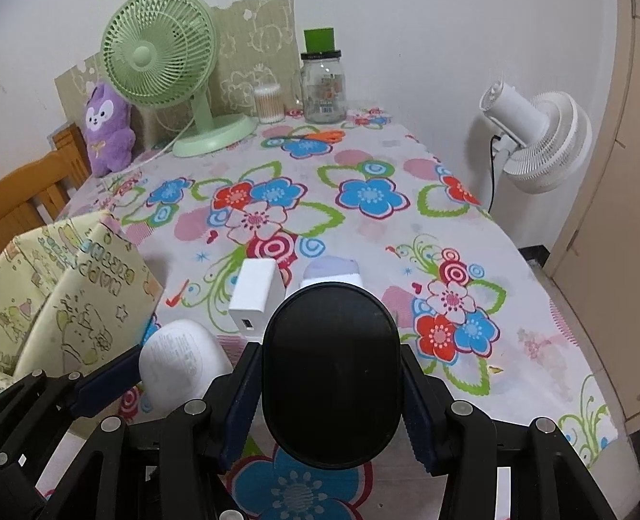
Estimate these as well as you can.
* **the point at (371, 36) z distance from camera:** 50.6 cm
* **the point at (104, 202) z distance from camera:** 41.0 cm
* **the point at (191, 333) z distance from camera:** 12.7 cm
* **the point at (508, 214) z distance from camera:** 93.1 cm
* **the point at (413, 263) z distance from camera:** 24.6 cm
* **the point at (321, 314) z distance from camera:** 11.2 cm
